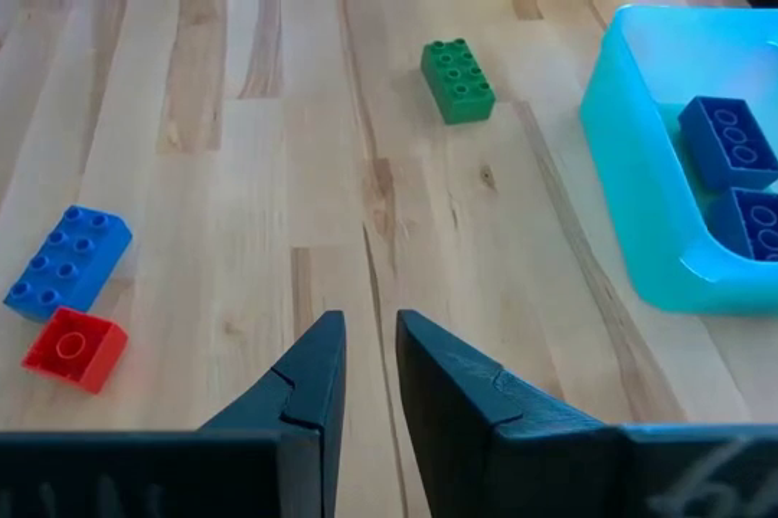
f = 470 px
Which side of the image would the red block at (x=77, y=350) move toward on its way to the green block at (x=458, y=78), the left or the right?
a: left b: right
b
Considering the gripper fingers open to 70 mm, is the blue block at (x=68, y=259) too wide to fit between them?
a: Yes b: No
b
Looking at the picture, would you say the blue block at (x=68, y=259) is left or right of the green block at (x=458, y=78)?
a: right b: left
b
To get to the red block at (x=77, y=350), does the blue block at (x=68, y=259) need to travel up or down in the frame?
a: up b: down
b
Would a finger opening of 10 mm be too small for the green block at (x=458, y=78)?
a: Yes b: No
a
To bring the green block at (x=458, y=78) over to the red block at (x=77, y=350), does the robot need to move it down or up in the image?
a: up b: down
b
